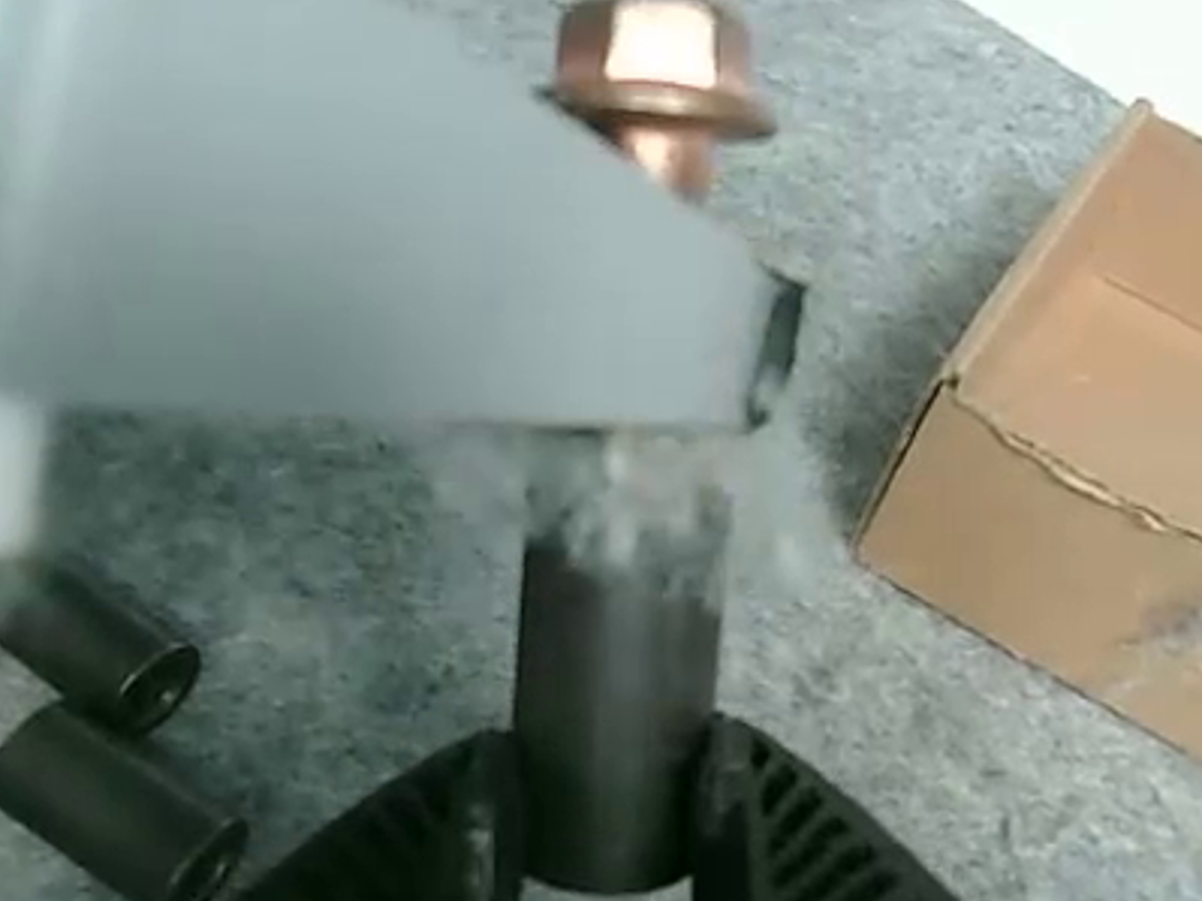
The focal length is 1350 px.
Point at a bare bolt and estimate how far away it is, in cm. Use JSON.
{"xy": [655, 67], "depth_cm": 9.9}
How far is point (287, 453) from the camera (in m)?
0.259
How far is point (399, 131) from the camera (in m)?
0.066
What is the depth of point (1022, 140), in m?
0.425
